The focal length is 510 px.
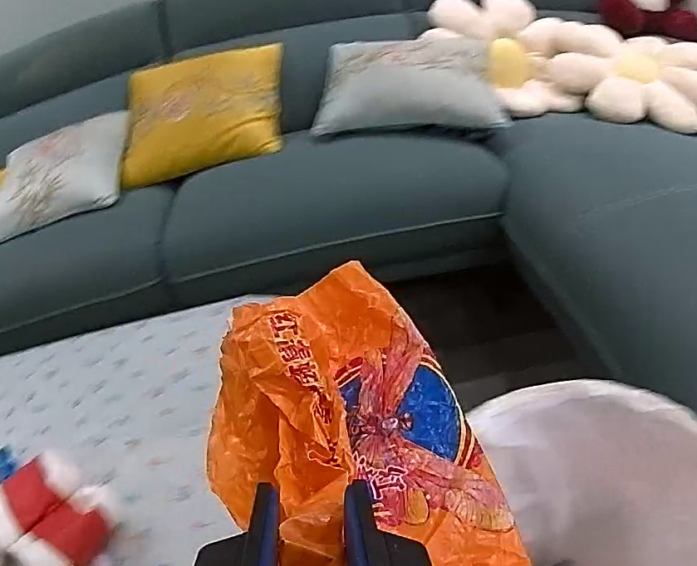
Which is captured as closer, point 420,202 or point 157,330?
point 157,330

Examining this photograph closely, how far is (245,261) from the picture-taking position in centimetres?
95.1

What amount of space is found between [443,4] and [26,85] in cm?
126.3

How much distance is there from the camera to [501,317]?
1.186 m

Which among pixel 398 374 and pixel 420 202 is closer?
pixel 398 374

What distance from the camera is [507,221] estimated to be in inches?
37.58

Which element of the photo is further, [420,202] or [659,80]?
[659,80]

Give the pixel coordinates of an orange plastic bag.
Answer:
(352,431)

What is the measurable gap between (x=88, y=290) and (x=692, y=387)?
1006 millimetres

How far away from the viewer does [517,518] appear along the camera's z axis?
411 mm

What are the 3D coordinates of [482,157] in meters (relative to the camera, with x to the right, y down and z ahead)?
(0.273, -0.264, 1.017)

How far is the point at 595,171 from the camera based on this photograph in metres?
0.869

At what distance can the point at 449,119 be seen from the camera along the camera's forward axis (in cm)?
106.7

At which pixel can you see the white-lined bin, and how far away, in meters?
[676, 480], 0.325 meters

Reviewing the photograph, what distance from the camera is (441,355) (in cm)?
110.5

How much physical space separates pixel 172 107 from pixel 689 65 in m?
1.377

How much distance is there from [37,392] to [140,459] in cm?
20.2

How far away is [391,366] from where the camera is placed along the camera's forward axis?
0.155 m

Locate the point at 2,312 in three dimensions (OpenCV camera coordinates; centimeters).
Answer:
(-72.1, 3.3, 90.7)
